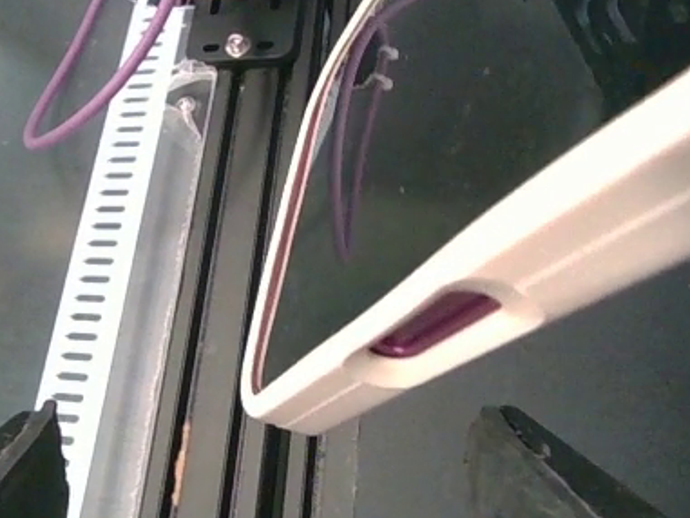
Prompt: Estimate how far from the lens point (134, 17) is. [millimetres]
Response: The depth is 463 millimetres.

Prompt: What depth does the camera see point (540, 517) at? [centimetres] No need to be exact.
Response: About 9 centimetres from the camera.

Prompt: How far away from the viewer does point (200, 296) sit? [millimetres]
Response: It's 382 millimetres away.

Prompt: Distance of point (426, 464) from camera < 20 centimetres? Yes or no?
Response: no

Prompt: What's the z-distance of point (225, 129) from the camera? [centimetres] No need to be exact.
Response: About 42 centimetres from the camera.

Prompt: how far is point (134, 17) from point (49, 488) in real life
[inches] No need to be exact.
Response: approx 17 inches

